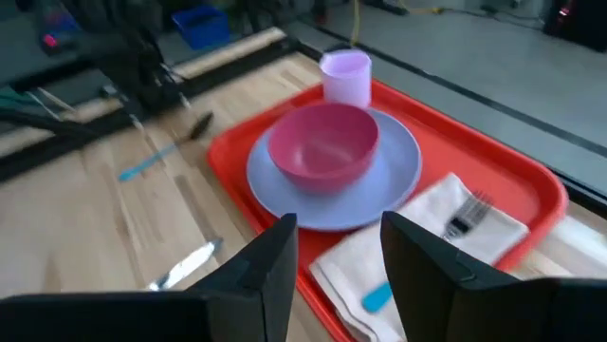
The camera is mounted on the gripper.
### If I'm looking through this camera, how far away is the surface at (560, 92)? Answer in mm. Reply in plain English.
Approximately 1874 mm.

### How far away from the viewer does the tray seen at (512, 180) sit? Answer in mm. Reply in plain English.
It's 422 mm away.

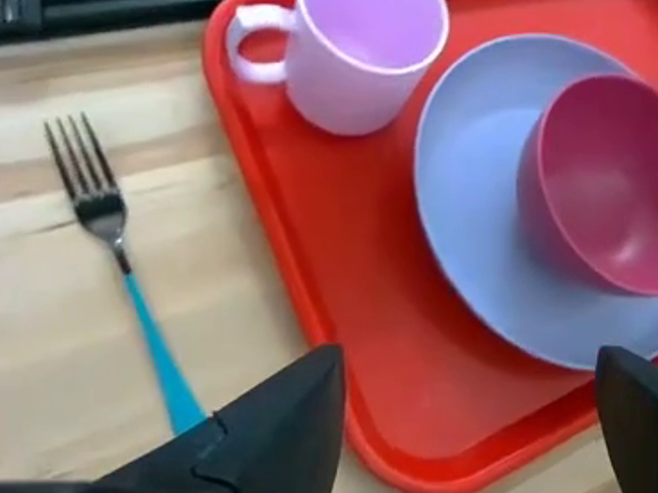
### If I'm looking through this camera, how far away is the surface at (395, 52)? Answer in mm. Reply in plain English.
Approximately 377 mm.

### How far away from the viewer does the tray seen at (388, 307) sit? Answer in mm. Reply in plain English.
It's 376 mm away.

